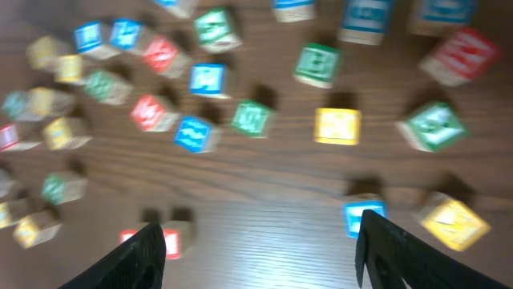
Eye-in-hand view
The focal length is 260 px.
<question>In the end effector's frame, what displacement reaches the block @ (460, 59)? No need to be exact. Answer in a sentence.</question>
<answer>Relative to the gripper's fingertips, the block @ (460, 59) is positioned 0.16 meters right, 0.05 meters up and 0.14 meters forward.</answer>
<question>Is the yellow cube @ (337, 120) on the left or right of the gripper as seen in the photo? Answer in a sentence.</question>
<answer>To center on the yellow cube @ (337, 120), the arm must translate right.</answer>
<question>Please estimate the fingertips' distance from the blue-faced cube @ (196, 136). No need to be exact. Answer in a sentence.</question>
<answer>The distance from the fingertips to the blue-faced cube @ (196, 136) is 0.18 meters.</answer>
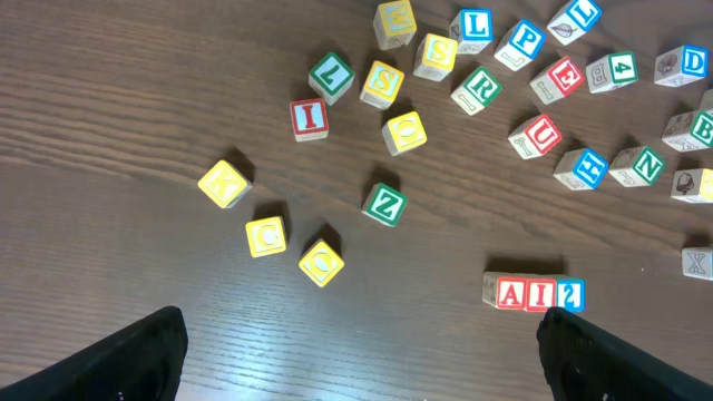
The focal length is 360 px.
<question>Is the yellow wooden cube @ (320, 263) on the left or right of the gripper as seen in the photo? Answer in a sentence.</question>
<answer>To center on the yellow wooden cube @ (320, 263), the arm must translate left.</answer>
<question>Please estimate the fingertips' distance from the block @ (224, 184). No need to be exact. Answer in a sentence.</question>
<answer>The distance from the fingertips to the block @ (224, 184) is 0.24 meters.</answer>
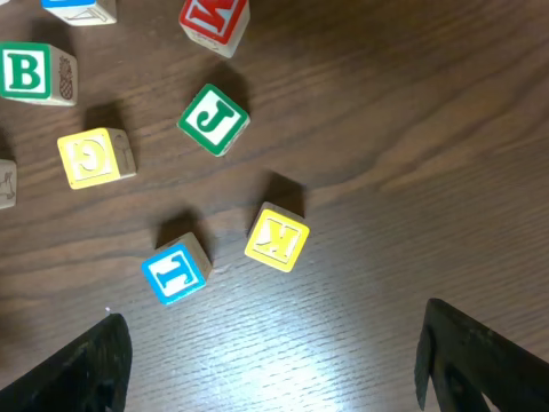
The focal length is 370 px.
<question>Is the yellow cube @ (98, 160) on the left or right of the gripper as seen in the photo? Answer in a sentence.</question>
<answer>To center on the yellow cube @ (98, 160), the arm must translate left.</answer>
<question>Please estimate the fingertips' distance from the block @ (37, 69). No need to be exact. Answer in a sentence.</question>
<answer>The distance from the fingertips to the block @ (37, 69) is 0.20 meters.</answer>
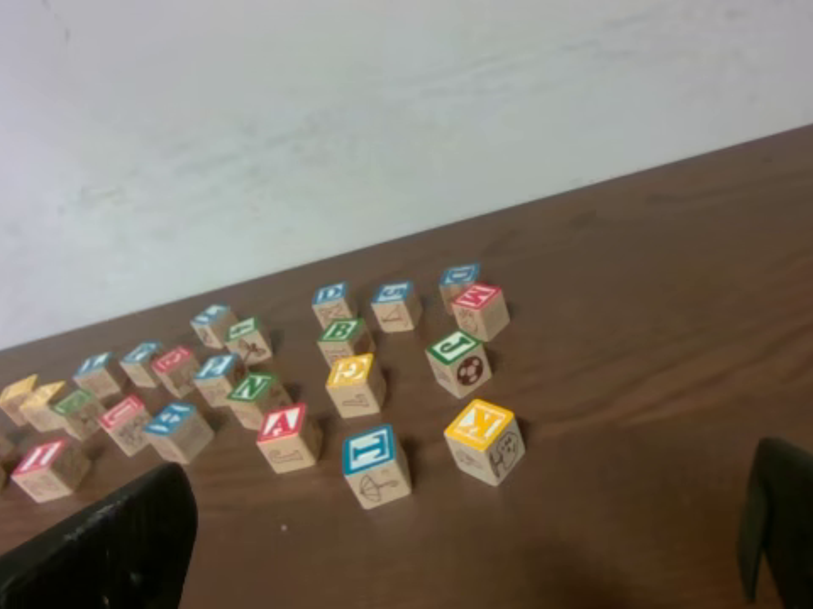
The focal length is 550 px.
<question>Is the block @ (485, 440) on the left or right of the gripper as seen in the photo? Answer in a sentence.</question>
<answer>To center on the block @ (485, 440), the arm must translate right.</answer>
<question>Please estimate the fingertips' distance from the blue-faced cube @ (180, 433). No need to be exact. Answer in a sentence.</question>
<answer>The distance from the fingertips to the blue-faced cube @ (180, 433) is 0.36 meters.</answer>
